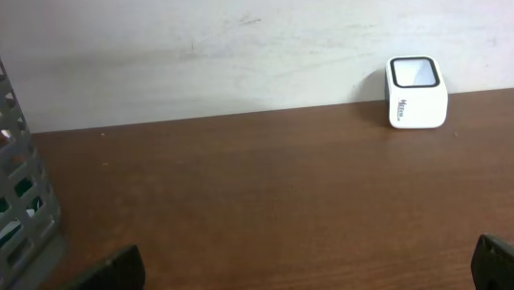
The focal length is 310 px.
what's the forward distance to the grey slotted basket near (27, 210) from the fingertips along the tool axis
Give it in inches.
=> 6.1 in
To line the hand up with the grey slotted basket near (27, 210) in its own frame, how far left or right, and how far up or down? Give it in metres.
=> left by 0.250 m, then down by 0.100 m
